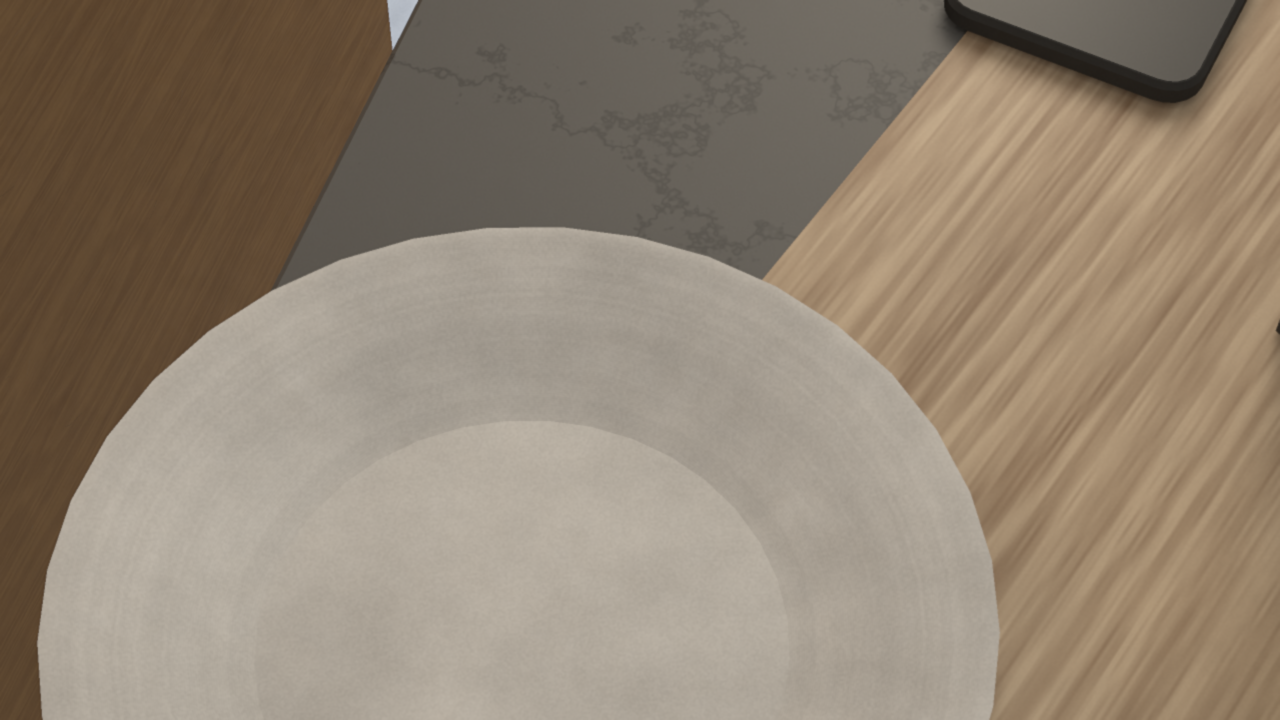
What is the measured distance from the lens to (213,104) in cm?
119.6

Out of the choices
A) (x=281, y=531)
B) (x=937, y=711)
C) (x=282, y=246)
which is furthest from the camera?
(x=282, y=246)

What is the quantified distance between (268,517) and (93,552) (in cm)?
4.4

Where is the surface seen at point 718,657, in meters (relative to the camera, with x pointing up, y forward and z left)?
(-0.070, 0.610, -0.019)

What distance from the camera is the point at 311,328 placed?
2.123 ft

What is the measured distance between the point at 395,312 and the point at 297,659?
95 mm

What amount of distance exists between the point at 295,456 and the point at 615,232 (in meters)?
0.111

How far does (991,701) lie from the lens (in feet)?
1.910

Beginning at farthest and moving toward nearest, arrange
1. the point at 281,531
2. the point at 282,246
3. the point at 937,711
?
the point at 282,246 → the point at 281,531 → the point at 937,711

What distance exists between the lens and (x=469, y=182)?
700mm

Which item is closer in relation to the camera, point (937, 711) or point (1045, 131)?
point (937, 711)

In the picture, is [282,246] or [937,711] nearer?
[937,711]

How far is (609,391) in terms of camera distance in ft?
2.132

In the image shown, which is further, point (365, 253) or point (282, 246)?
point (282, 246)

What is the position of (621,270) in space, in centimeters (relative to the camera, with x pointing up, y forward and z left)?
(2.3, 65.6, 0.5)

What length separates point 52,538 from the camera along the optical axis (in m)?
1.141

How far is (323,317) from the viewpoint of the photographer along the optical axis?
0.648 m

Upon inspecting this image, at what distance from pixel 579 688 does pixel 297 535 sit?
0.081 meters

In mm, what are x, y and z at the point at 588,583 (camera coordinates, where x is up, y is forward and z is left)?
(-54, 621, 12)

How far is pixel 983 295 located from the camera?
2.223 ft

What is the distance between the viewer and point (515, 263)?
0.658 m

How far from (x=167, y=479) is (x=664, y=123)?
0.178 metres

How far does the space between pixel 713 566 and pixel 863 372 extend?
0.061m
